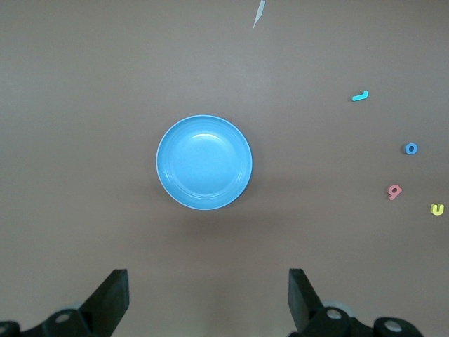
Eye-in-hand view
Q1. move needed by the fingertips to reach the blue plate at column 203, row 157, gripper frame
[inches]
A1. Left by 1.5 inches, up by 2.2 inches and forward by 16.4 inches.

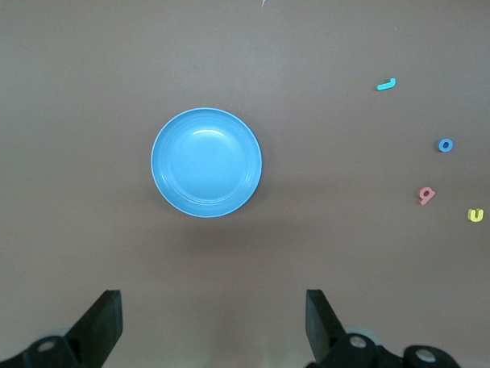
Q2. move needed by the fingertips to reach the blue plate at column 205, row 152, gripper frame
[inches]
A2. Left by 1.7 inches, up by 2.9 inches and forward by 16.3 inches.

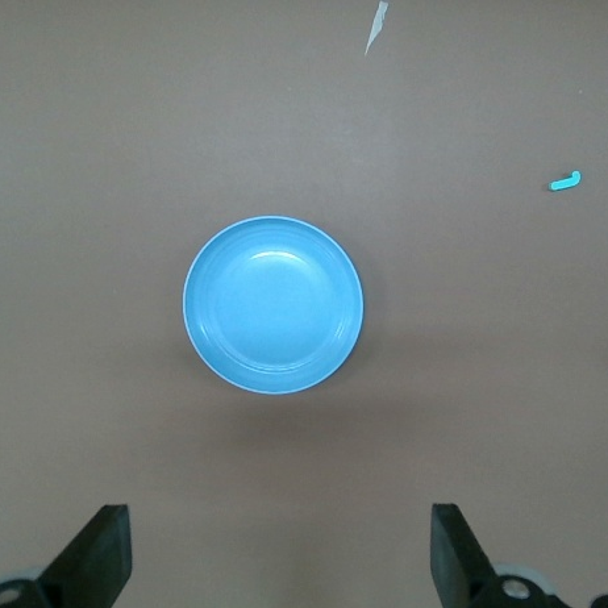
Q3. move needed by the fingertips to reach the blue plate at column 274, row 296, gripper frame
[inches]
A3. Left by 1.4 inches, up by 2.1 inches and forward by 16.4 inches.

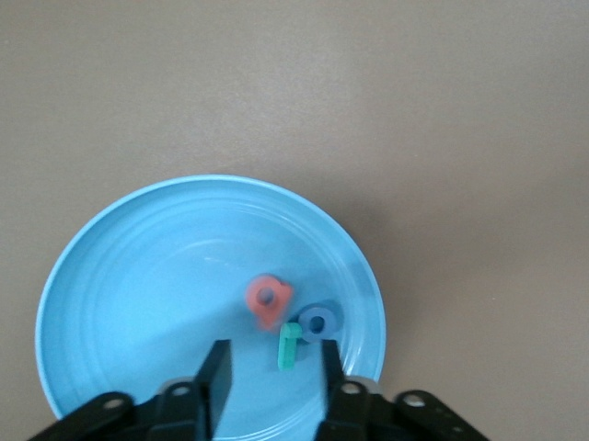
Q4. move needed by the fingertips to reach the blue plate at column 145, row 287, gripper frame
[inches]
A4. Left by 3.2 inches, up by 0.8 inches and forward by 2.0 inches.

